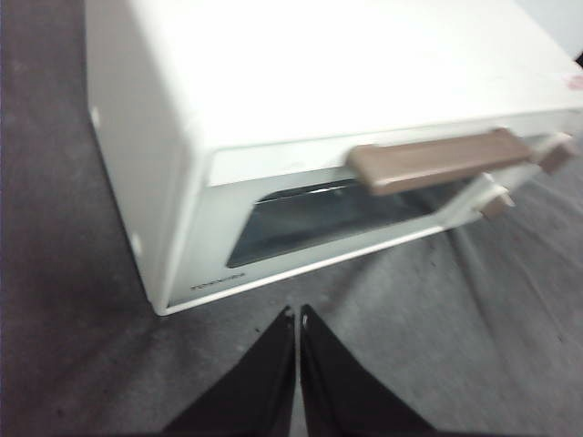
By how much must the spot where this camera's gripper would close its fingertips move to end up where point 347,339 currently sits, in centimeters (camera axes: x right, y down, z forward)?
(4.2, 7.6, 24.0)

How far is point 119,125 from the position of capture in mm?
262

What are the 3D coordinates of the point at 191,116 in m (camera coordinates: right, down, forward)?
(-0.042, -0.041, 0.164)

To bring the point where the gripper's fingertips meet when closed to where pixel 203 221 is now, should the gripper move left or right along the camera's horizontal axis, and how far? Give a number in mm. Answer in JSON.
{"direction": "left", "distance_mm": 49}

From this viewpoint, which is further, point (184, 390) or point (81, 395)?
point (184, 390)

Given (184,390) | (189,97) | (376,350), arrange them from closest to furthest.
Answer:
1. (189,97)
2. (184,390)
3. (376,350)

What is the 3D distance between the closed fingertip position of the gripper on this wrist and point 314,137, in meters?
0.093

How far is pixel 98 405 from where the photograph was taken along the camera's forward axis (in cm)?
27.1

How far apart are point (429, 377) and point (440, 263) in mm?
134

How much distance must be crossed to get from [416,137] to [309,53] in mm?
73

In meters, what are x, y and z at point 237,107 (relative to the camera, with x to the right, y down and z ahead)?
(-0.025, -0.046, 0.171)

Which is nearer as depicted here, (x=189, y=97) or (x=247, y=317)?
(x=189, y=97)

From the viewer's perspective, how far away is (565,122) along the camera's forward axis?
32.2 centimetres

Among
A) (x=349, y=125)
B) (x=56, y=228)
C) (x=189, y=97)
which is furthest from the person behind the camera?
(x=56, y=228)

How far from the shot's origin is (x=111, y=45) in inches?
9.55

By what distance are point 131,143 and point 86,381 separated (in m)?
0.162

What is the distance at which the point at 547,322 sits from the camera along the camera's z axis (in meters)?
0.464

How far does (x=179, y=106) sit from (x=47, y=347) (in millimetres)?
212

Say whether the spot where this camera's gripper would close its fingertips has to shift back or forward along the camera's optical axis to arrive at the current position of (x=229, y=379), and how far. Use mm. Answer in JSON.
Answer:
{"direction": "back", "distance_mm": 40}

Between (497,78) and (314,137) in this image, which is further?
(497,78)

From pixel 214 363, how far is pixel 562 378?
35.6 centimetres

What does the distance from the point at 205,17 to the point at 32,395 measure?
251mm

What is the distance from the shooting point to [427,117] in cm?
22.3

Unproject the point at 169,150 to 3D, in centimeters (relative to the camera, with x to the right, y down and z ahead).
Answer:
(-5.6, -3.0, 18.2)

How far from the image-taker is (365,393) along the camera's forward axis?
7.4 centimetres

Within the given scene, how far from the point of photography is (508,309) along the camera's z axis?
0.455 m

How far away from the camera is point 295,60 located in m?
0.206
